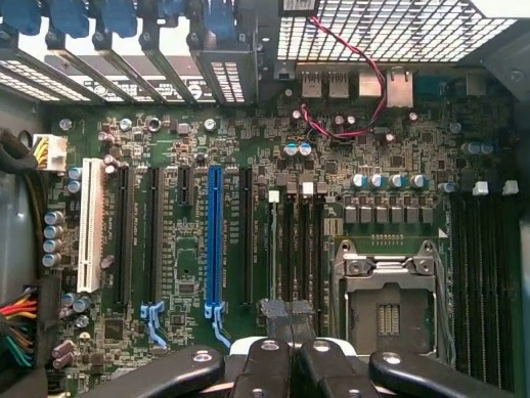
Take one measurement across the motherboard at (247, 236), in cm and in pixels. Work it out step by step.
Physical size ~ 30.8 cm
Endpoints: (48, 238), (506, 234)
Size in pixels = sqrt((506 - 48)**2 + (238 - 234)**2) = 458 px
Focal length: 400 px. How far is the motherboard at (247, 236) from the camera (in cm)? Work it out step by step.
Distance = focal length * physical size / size in pixels = 400 * 30.8 / 458 = 26.9 cm
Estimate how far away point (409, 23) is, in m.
0.190
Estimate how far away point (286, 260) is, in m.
0.270
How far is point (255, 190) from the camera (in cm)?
27.6
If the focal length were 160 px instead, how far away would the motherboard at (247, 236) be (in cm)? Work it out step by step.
Distance = focal length * physical size / size in pixels = 160 * 30.8 / 458 = 10.8 cm
